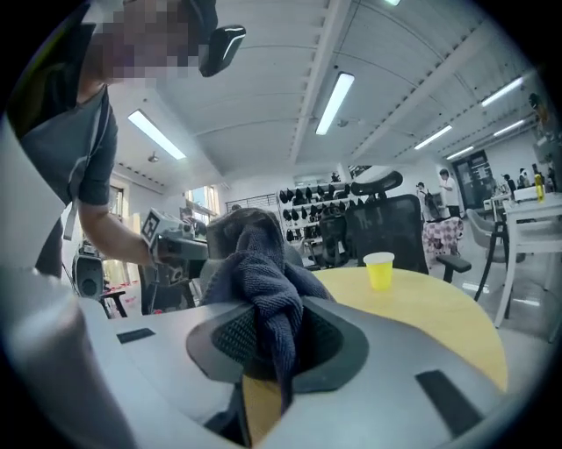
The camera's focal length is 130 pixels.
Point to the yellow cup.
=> <379, 270>
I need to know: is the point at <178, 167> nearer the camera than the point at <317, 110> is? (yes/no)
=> no
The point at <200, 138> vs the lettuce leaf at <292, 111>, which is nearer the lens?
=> not found
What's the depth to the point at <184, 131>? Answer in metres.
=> 1.51 metres
